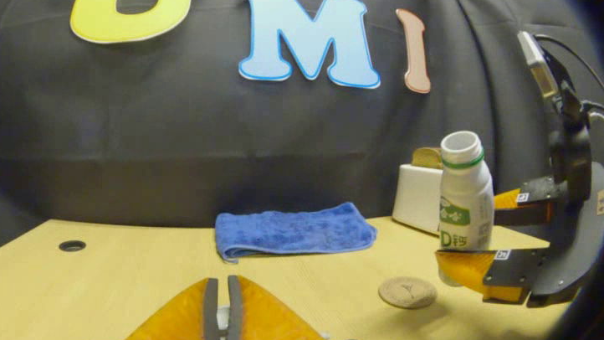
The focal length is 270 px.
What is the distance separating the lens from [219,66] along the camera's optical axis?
0.552m

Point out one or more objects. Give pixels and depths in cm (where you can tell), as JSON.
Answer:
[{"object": "folded blue towel", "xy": [295, 231], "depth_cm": 55.6}, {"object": "round brown coaster", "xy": [408, 293], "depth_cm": 35.6}, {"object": "bottle", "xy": [465, 198]}, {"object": "wooden table", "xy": [81, 290], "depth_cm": 24.4}, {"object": "white box", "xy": [417, 198], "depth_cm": 64.8}]

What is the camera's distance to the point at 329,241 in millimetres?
543

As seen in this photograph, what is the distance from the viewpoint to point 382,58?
2.297 ft

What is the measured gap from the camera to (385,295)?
14.08 inches

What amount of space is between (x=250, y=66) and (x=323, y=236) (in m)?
0.464

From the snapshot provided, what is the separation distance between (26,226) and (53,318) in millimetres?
473

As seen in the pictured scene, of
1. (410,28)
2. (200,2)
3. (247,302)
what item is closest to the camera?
(247,302)

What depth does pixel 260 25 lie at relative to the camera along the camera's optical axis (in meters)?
0.574

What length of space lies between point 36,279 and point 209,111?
52.2cm

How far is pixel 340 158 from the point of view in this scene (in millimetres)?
685

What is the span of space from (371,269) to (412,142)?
0.474 m

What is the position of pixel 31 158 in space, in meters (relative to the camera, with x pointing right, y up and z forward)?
(-0.611, 0.023, 0.371)

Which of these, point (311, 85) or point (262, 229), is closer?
point (262, 229)

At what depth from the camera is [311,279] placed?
412 millimetres

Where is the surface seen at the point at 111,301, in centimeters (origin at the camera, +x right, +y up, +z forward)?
(-23.4, -21.2, 24.7)

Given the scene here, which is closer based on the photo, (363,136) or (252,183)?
(252,183)

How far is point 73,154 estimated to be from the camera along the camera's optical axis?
426 millimetres
